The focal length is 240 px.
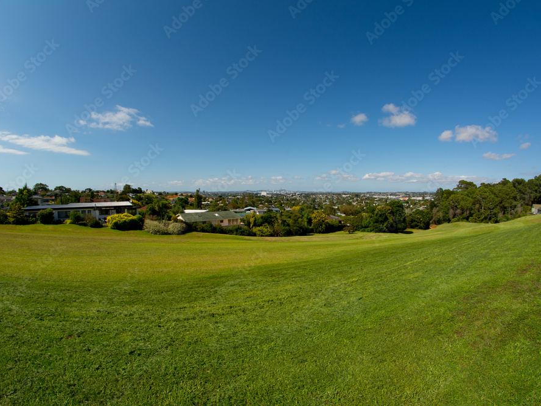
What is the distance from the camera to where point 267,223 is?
42656 millimetres

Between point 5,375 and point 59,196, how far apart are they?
88373 mm

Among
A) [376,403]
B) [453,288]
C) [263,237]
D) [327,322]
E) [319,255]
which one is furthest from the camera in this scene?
[263,237]

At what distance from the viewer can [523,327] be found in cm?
461

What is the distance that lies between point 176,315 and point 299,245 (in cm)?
1706

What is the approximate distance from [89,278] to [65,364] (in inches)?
236

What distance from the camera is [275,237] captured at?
40235mm

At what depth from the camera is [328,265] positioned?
10.9 m

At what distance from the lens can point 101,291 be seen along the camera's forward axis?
24.1ft

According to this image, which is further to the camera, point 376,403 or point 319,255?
point 319,255

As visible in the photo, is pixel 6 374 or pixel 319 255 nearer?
pixel 6 374

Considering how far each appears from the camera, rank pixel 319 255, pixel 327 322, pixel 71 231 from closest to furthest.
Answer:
1. pixel 327 322
2. pixel 319 255
3. pixel 71 231

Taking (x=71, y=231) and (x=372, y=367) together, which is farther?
(x=71, y=231)

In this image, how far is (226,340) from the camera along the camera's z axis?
4847 millimetres

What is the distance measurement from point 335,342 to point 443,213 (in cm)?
7666

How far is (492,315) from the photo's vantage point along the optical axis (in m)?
5.13

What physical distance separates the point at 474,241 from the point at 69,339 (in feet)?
58.1

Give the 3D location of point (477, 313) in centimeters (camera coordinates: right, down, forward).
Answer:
(431, 233, 526)

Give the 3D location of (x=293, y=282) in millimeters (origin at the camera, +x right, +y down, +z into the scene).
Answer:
(804, 2838, 8673)

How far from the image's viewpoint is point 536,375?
3.67m

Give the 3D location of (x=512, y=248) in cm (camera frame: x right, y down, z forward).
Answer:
(932, 177, 978)

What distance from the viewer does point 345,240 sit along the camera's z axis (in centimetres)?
2678

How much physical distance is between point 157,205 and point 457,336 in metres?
45.2
